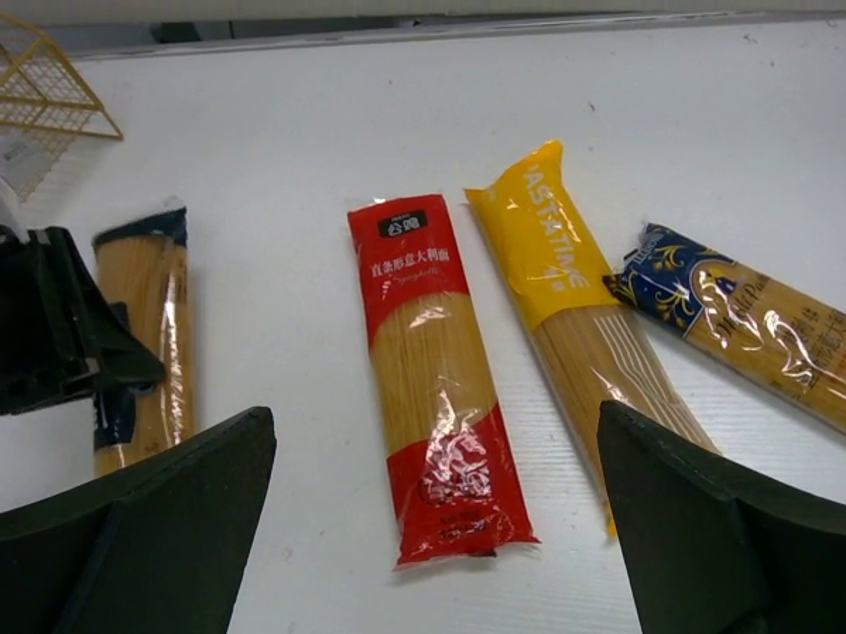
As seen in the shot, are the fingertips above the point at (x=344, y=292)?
No.

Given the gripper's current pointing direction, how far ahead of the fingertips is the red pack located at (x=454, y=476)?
That'd be 7.9 centimeters.

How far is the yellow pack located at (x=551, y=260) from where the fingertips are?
Distance is 28.6 centimeters.

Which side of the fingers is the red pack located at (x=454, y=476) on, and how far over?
My estimate is 0.5 centimeters to the right.

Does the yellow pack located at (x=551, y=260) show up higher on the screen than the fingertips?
Yes.

